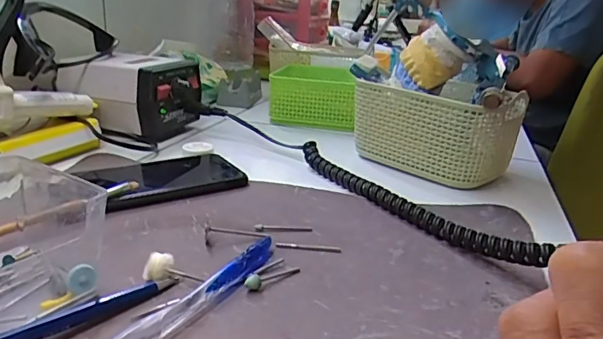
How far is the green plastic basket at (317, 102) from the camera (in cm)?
70.1
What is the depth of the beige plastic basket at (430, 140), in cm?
50.0
